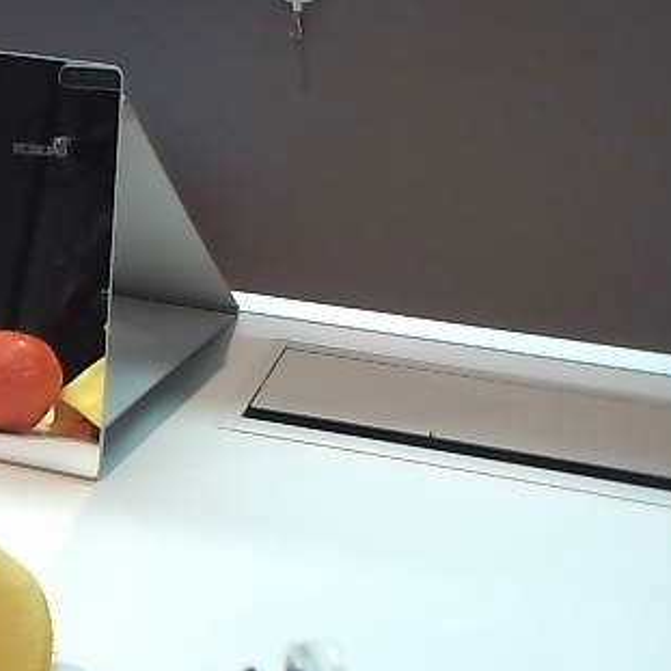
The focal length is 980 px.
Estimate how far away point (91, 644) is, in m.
0.452
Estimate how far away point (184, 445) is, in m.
0.589
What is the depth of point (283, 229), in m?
0.705
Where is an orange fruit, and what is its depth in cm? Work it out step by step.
Pixel: (7, 378)
Opposite edges: (7, 331), (7, 430)
Size in pixels = 430 - 331 = 99 px
Actual size ≈ 5.8 cm
Depth = focal length · actual size / size in pixels = 980 · 5.8 / 99 = 57.4 cm
